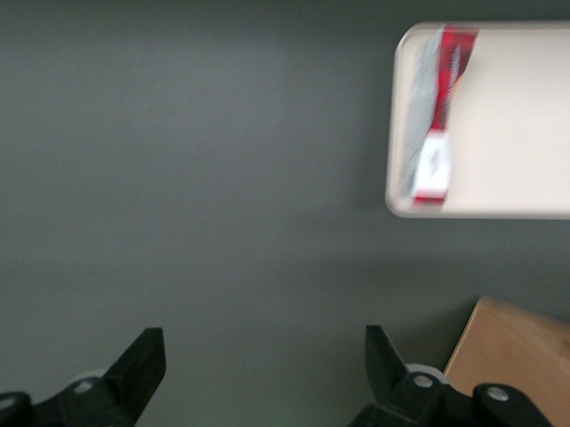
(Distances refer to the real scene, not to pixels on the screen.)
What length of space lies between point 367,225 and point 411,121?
0.559 feet

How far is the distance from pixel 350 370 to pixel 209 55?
1.856 feet

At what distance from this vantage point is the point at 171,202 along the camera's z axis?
546mm

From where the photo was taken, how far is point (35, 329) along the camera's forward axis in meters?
0.604

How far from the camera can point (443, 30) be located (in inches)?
14.85

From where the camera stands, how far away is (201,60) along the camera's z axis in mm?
497

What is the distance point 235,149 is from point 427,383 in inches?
18.39

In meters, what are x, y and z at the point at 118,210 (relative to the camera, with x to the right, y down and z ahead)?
(-0.271, -0.012, 0.551)

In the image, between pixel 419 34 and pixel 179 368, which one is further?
pixel 179 368

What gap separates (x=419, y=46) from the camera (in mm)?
486

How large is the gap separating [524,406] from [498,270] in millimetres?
555

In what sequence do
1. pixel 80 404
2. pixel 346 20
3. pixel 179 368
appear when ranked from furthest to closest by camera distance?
pixel 179 368 > pixel 346 20 > pixel 80 404

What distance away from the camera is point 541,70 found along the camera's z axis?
49.1 cm

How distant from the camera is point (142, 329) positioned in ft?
1.970

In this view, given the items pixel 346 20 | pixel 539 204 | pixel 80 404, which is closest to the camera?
pixel 80 404

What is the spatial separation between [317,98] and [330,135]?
2.27 inches

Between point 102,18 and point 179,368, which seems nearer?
point 102,18

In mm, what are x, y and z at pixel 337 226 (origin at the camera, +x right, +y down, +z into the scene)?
(79, 13, 551)

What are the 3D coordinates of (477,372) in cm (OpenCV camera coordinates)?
(29.1, 23.6, 52.4)

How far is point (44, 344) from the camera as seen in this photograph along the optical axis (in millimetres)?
610

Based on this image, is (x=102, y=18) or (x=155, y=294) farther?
(x=155, y=294)

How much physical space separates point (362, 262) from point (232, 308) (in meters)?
0.233

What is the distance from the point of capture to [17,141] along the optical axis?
1.732ft
